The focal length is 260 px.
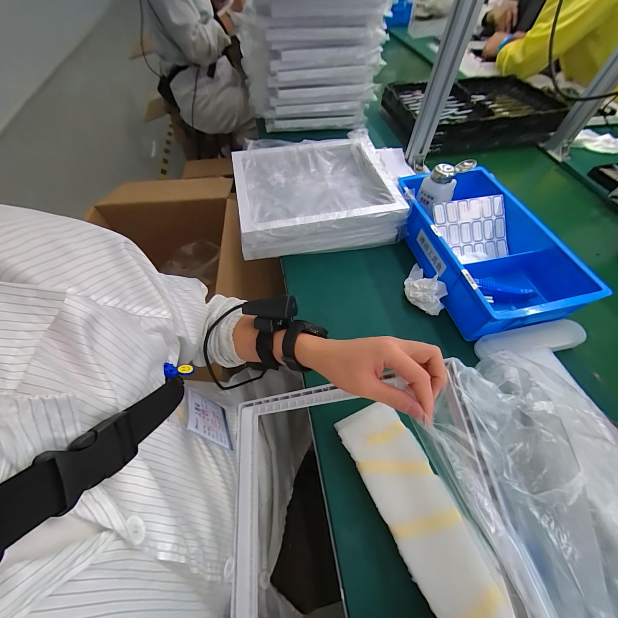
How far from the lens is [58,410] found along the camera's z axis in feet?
0.526

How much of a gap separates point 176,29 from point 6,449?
170.5cm

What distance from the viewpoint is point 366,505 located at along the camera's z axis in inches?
12.34

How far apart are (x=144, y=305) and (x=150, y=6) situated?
1.731m

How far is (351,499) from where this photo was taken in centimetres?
32.0

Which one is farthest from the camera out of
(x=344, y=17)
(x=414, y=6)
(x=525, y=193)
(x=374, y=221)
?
(x=414, y=6)

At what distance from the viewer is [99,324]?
0.662ft

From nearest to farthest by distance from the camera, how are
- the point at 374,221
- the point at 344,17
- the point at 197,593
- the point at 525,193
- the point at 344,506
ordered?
the point at 197,593 → the point at 344,506 → the point at 374,221 → the point at 344,17 → the point at 525,193

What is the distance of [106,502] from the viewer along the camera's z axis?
18.0 centimetres

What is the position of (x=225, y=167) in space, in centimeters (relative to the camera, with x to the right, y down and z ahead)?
(-49.9, -84.6, 156.9)

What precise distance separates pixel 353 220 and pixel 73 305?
1.390ft

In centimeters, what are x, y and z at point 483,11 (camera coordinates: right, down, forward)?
(76.2, -130.0, 114.4)

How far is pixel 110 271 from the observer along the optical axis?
23.2 cm

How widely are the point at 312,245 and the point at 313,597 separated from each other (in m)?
0.597

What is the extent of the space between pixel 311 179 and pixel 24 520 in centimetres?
62.2

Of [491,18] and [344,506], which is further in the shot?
[491,18]

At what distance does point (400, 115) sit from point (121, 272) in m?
0.913

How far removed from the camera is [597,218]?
0.625 meters

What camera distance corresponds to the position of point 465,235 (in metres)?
0.507

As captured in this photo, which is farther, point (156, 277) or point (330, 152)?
point (330, 152)

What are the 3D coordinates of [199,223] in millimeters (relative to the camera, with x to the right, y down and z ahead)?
(-365, -285, 875)

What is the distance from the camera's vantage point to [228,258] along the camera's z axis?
0.932 meters

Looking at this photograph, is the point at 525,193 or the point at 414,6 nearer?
the point at 525,193
